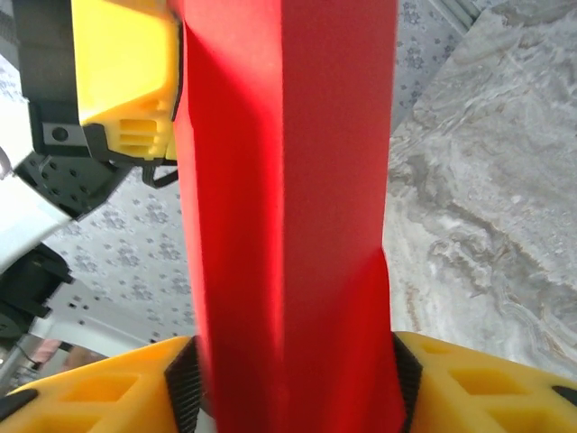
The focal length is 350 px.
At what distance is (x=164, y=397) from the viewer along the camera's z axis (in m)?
0.07

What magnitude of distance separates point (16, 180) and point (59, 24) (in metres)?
0.18

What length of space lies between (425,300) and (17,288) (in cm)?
45.4

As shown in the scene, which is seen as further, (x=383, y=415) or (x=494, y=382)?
(x=383, y=415)

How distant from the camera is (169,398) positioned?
6.7cm

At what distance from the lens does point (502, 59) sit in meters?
0.53

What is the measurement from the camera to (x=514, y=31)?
54.3 centimetres

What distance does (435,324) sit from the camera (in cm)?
37.2

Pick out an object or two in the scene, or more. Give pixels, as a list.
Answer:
- creased plane (288, 180)

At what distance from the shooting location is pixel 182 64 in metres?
0.08

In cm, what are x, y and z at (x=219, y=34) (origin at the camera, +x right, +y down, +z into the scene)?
(-1.3, -3.3, 6.4)

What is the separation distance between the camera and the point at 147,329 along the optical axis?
0.46m

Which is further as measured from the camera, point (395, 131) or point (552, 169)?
point (395, 131)

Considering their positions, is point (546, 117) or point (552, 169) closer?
point (552, 169)

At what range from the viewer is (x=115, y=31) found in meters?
0.09

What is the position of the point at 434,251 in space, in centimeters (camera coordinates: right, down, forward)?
(17.7, 4.2, 43.2)

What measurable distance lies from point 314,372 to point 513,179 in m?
0.40

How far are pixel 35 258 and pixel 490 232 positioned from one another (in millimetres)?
514
